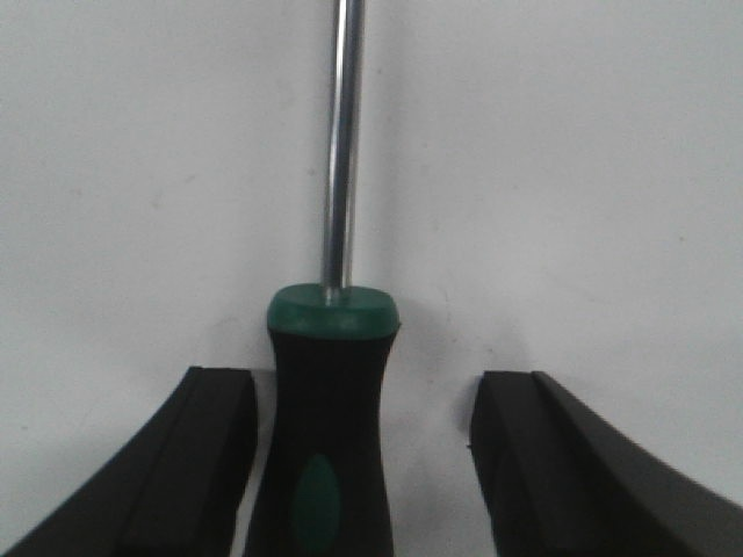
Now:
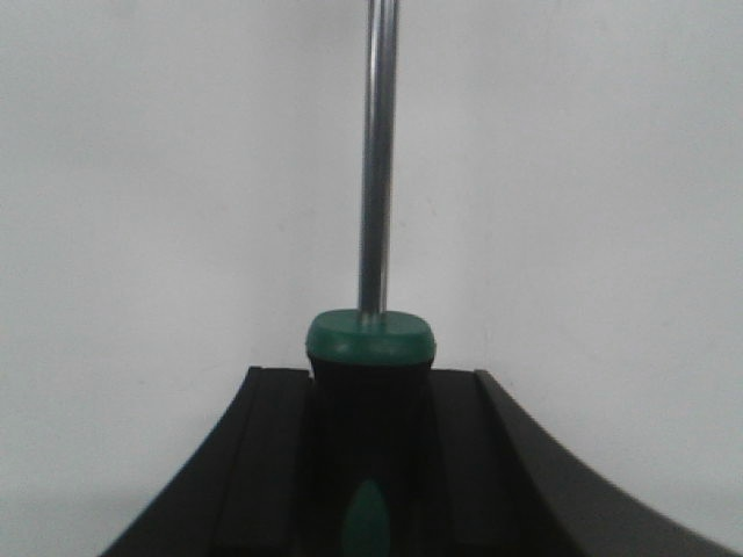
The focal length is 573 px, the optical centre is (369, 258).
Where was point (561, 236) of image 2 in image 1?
[528, 138]
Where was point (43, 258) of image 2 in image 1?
out of view
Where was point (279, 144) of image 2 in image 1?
[118, 80]
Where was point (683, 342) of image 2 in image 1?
[715, 253]
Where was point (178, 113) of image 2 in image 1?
out of view
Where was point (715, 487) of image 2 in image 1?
out of view
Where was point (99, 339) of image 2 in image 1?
out of view
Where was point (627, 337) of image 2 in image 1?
[638, 258]
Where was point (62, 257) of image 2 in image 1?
out of view
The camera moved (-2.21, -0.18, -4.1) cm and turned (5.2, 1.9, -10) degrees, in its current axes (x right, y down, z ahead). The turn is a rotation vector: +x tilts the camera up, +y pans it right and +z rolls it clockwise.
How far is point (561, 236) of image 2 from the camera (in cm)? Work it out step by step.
Same point in image 1: (528, 138)
Lens distortion: small
Corrected for the turn = (528, 138) rotated by (-5.2, -1.9, 10) degrees = (519, 219)
Disparity in x = 519 - 561 = -42 px
Pixels from centre = 519 - 369 = 150 px
Depth = (focal length · move right - pixels from centre · move ahead) / disparity = (573 · (-2.21) - 150 · (-4.1)) / (-42) = (-1266.33 - (-615)) / (-42) = -651.33 / (-42) = 15.5 cm
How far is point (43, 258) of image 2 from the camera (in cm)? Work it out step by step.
Same point in image 1: out of view, so can't triangulate
Depth ≈ 15.9 cm
